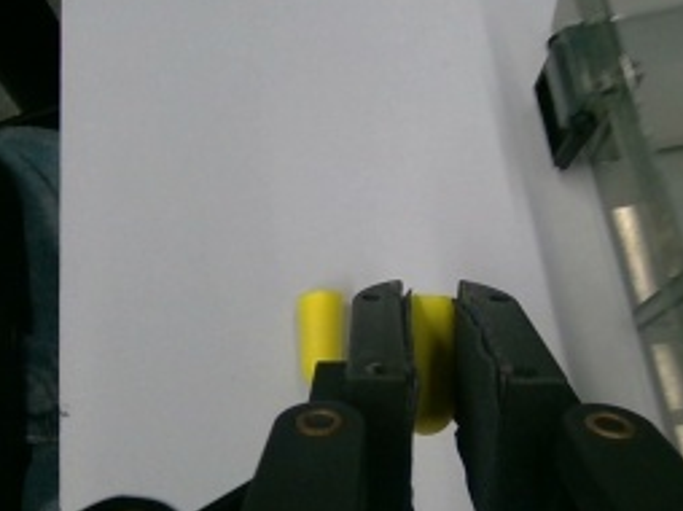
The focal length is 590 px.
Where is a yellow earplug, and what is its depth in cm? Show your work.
Position in the image: (431, 307)
Edge pixels: (432, 297), (432, 434)
Apparent span = 434 - 297 = 137 px
Actual span ≈ 2.1 cm
Depth = focal length · actual span / apparent span = 590 · 2.1 / 137 = 9.0 cm
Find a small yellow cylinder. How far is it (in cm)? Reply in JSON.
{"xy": [321, 302], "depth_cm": 15.4}
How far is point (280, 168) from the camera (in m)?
0.18
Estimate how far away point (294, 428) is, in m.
0.06
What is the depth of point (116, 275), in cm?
17.7
